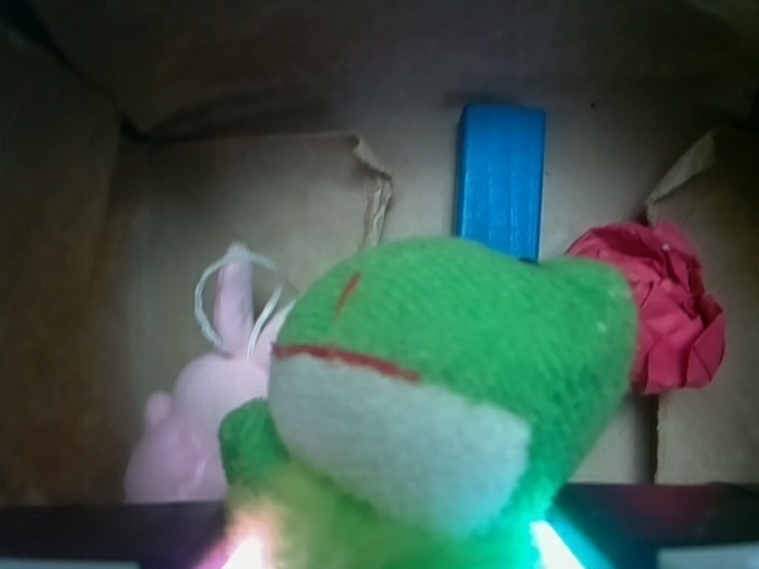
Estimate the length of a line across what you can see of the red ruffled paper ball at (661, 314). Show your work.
Physical span ~ 5.9 cm
Endpoints: (617, 224), (698, 387)
Span in pixels = sqrt((698 - 617)**2 + (387 - 224)**2) = 182 px
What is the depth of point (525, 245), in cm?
17.9
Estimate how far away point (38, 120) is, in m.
0.143
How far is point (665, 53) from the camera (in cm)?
16.8
